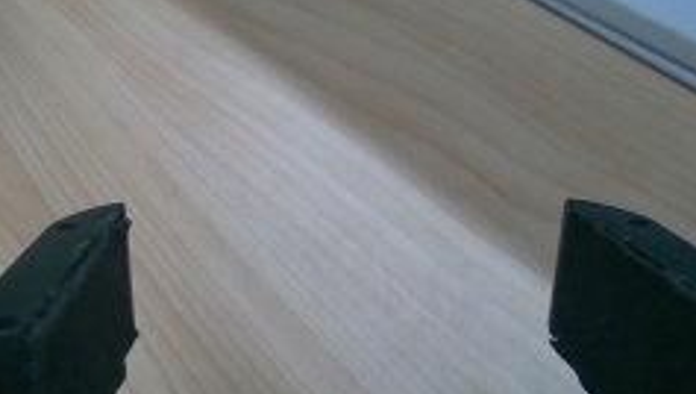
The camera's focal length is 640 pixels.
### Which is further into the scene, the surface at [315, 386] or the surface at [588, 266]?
surface at [315, 386]

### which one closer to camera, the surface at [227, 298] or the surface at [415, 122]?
surface at [227, 298]

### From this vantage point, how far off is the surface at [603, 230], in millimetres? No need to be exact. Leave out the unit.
90

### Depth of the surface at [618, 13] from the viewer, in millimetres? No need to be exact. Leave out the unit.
222

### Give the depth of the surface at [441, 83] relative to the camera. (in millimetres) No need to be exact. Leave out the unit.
215

